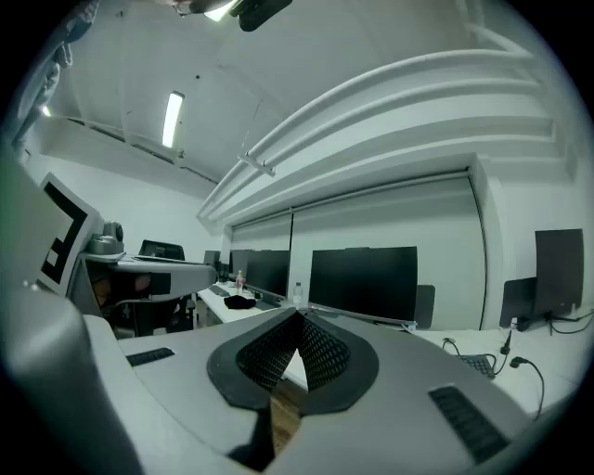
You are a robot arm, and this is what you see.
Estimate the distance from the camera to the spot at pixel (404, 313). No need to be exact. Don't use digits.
forty-four centimetres
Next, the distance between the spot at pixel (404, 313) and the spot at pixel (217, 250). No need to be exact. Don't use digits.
three hundred seven centimetres
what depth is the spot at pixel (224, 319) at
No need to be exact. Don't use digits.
sixty-eight centimetres
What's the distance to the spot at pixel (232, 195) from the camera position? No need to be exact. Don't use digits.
one hundred eighty-seven centimetres
